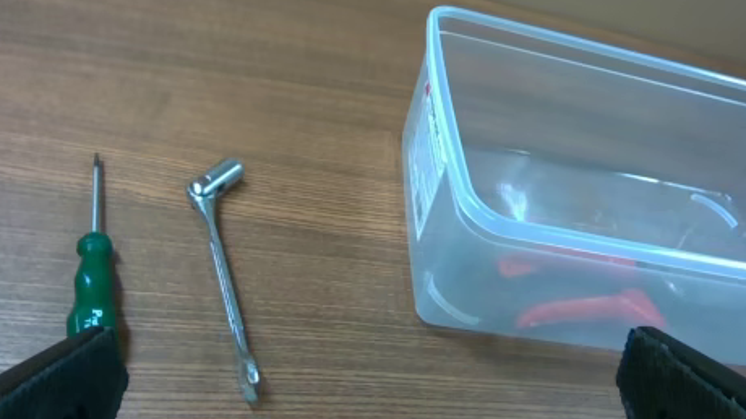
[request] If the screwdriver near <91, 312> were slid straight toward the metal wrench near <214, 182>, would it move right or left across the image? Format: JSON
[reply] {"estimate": "right"}
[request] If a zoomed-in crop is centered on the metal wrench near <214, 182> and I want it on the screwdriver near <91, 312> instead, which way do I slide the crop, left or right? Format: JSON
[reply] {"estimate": "left"}
